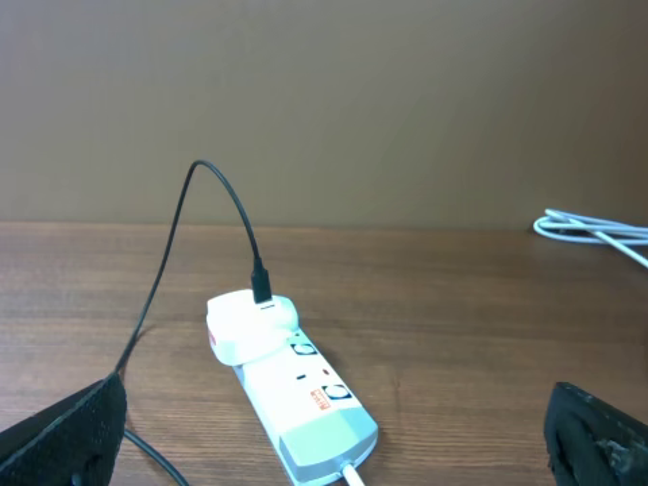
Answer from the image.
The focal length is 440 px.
**Question:** I want to know how far pixel (16, 428) is from the camera. Reply in plain English.
**Answer:** About 71 millimetres.

**Question:** is pixel (501, 371) nearer to camera compared to pixel (581, 69)
**Answer:** Yep

**Question:** If I'm looking through this camera, how far away is pixel (524, 289)? Reply in plain English.
**Answer:** 488 millimetres.

**Question:** Does pixel (134, 97) fall at a range of less than 200 millimetres from the camera?
**Answer:** Nope

